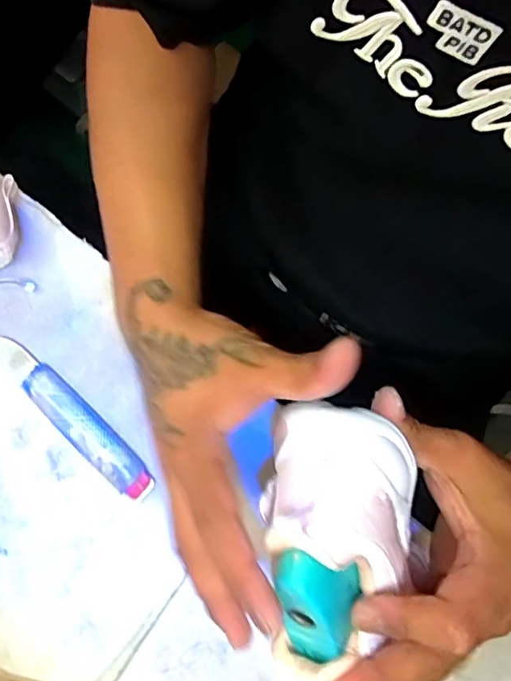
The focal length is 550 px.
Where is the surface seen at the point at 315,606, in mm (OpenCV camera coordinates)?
(25, 120, 274)

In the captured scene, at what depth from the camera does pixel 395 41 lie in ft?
0.849

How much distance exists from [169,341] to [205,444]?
60 mm

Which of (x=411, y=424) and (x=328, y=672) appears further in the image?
(x=411, y=424)

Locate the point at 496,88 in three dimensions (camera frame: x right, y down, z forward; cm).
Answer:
(10.8, -11.6, 25.5)

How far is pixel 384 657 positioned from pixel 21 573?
263 mm

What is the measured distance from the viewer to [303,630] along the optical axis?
0.287 meters

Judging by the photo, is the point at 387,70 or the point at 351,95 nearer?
the point at 387,70

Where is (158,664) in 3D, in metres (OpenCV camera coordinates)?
(-0.073, 0.233, 0.422)

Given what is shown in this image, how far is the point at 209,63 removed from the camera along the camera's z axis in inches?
14.14

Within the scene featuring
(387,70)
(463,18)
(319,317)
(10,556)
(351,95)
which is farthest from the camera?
(319,317)

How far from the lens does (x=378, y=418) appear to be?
1.023ft

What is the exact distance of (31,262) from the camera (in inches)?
17.11

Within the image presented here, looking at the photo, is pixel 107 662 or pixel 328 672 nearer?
pixel 328 672

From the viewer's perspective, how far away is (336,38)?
276 millimetres

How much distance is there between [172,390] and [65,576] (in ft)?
0.709

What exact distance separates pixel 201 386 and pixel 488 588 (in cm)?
16.7

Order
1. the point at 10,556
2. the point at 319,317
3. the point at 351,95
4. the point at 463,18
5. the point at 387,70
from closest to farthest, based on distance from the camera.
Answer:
the point at 463,18
the point at 387,70
the point at 351,95
the point at 10,556
the point at 319,317

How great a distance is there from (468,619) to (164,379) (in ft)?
0.591

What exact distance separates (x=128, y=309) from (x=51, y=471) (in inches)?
6.97

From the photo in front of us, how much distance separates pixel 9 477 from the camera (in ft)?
1.367

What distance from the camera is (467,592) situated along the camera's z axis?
0.966 ft

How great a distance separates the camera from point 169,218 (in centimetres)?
33.5
